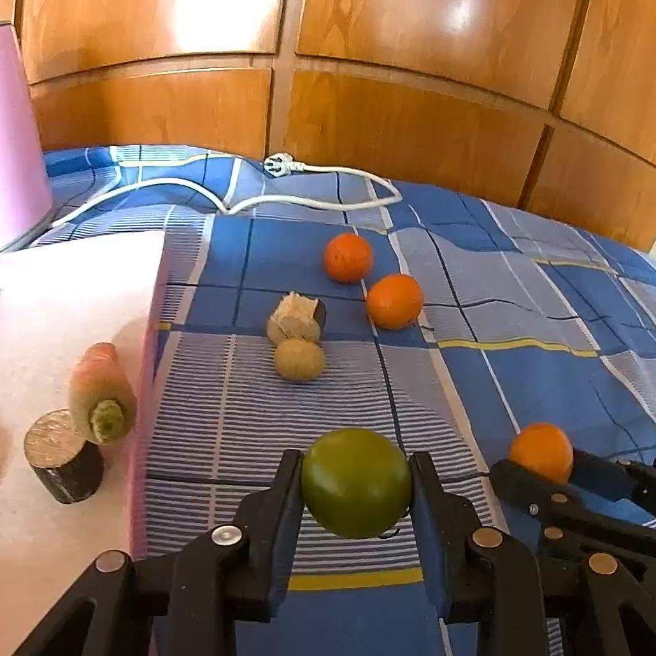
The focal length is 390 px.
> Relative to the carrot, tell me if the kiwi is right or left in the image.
right
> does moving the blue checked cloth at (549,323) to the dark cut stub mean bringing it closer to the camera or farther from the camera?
closer
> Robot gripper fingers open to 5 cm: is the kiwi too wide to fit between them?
no
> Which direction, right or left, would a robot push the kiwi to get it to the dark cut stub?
left
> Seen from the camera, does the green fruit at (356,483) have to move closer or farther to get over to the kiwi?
farther
